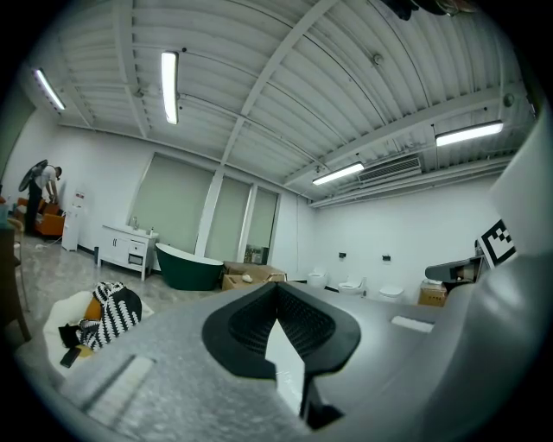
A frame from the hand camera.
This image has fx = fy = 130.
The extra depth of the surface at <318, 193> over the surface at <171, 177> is 1.65m.
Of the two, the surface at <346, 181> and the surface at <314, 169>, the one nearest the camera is the surface at <314, 169>.
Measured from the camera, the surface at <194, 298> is 1.65m away.
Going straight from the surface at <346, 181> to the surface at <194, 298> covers 4.11m.
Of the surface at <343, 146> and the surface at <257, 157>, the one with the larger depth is the surface at <257, 157>.
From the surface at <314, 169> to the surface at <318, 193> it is 1.60m.
